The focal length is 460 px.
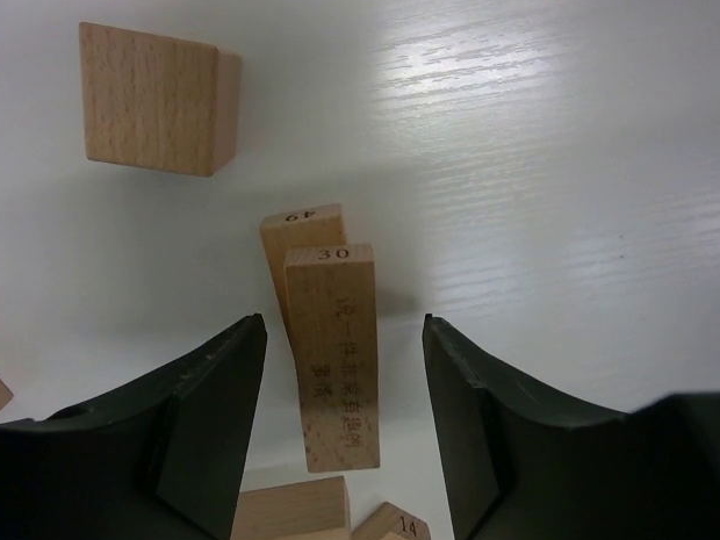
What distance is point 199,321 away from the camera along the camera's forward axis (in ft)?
0.517

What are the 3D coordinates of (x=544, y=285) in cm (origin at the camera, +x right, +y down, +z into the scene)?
(6.5, 0.5, 15.9)

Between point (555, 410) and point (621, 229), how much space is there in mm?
108

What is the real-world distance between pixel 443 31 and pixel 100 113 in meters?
0.091

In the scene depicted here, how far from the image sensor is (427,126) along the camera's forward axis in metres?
0.136

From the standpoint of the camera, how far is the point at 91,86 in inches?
3.95

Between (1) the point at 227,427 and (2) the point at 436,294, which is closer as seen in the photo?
(1) the point at 227,427

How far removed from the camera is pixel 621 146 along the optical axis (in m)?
0.142

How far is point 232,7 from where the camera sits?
122 millimetres

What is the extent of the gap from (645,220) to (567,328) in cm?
4.6

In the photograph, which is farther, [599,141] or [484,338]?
[484,338]

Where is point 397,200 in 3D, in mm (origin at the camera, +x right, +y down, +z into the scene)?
(12, -22, 145)

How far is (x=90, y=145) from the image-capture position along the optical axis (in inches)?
4.14

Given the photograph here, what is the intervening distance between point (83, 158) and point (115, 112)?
0.136 feet

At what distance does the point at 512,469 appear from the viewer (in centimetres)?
6.2

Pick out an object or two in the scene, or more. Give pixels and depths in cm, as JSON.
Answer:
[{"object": "white table", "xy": [544, 163], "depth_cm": 14.3}, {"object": "plain block", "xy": [290, 512], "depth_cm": 17.7}]

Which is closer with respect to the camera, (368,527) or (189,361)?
(189,361)

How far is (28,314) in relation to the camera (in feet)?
0.502
